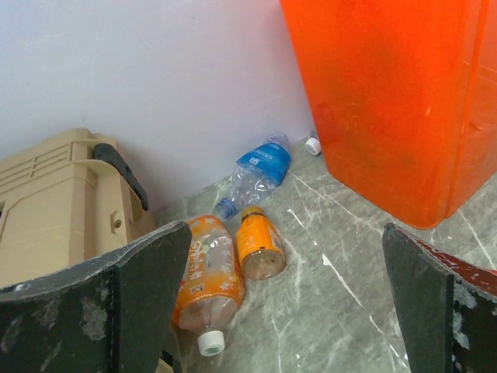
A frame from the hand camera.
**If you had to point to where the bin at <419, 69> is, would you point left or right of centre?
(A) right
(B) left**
(A)

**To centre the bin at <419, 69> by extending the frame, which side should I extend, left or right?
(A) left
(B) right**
(B)

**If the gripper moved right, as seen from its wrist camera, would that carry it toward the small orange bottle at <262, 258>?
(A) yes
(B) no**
(B)

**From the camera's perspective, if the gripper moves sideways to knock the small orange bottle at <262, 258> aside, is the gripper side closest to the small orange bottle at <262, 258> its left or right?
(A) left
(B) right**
(A)

